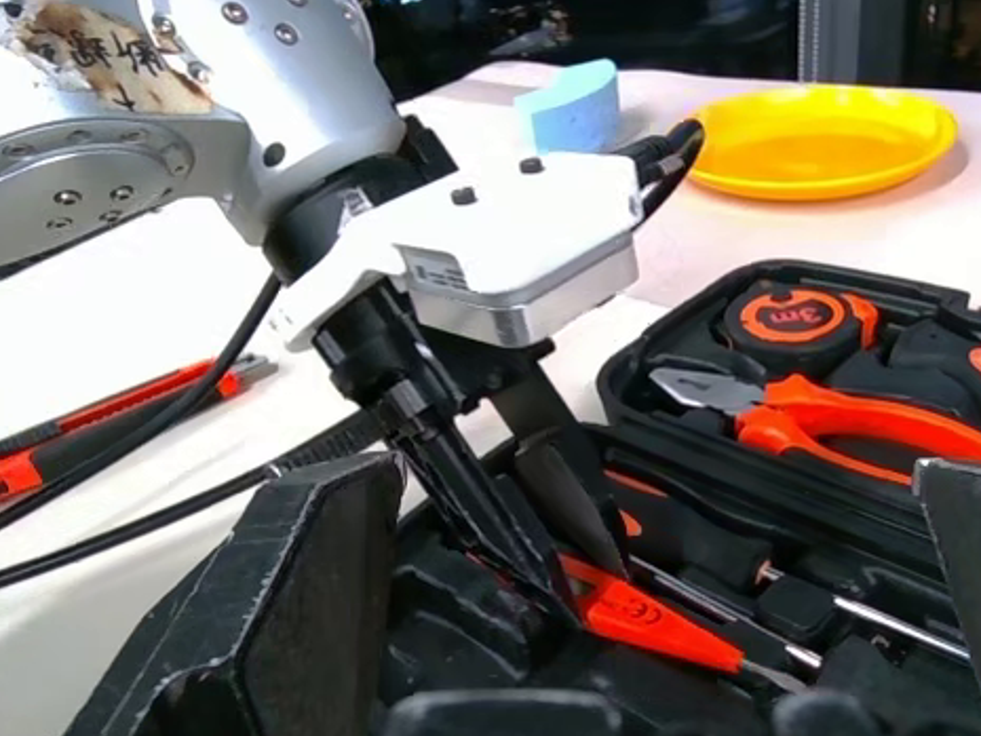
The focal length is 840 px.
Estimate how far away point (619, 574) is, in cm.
25.2
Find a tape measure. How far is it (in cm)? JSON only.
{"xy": [794, 317], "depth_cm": 34.1}
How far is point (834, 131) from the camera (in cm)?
56.1
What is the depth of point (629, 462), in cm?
29.1
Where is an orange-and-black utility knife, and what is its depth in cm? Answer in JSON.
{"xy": [91, 427], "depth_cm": 37.2}
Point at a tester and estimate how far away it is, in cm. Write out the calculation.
Location: (646, 618)
Edge pixels: (574, 589), (737, 670)
Span in pixels = √((737 − 574)² + (670 − 589)²) = 182 px
Real span ≈ 5.2 cm
Depth = focal length × real span / span in pixels = 840 × 5.2 / 182 = 24.0 cm
